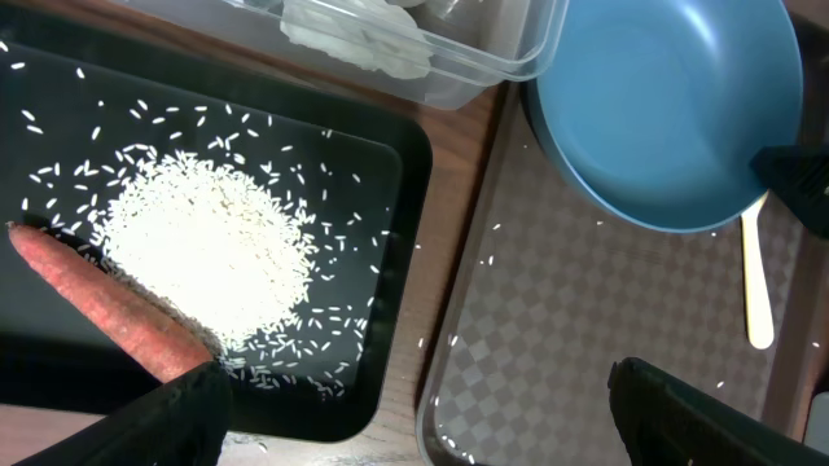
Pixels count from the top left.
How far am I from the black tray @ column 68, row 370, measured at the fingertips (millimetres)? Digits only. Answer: 243
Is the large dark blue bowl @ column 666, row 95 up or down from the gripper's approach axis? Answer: up
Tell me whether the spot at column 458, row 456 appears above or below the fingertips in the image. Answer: below
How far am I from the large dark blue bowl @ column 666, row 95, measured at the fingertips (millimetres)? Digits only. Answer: 326
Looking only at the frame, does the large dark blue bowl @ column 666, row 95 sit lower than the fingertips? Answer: no
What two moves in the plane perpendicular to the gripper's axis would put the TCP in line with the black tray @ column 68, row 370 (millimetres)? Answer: left: 196 / down: 99
